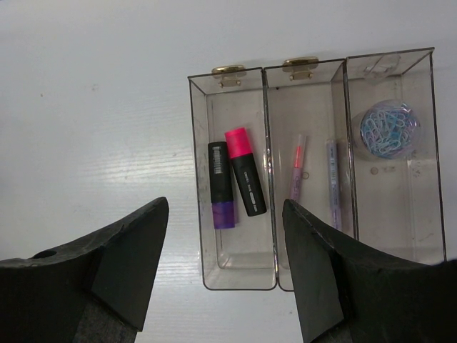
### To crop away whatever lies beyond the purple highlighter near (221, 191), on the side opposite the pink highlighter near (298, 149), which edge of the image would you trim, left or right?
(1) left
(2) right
(1) left

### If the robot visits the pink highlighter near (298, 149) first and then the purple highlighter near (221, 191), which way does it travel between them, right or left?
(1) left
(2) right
(1) left

